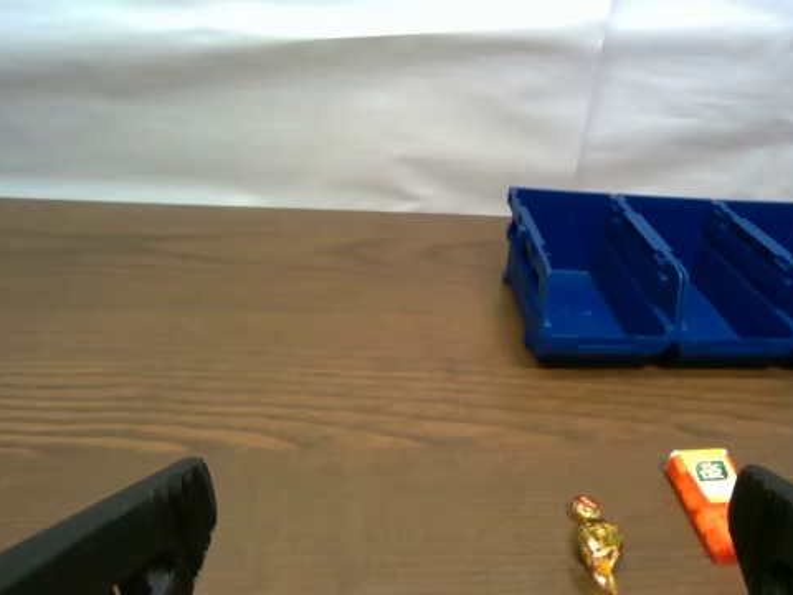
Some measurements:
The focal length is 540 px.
Relative to the jaws, the side-to-side position of the tray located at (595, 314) is 9.3 cm to the right.
Centering the claw on the gold sweet means moving it 5.8 cm to the right and 14.7 cm down.
From the lens, the tray is about 45.7 cm away.
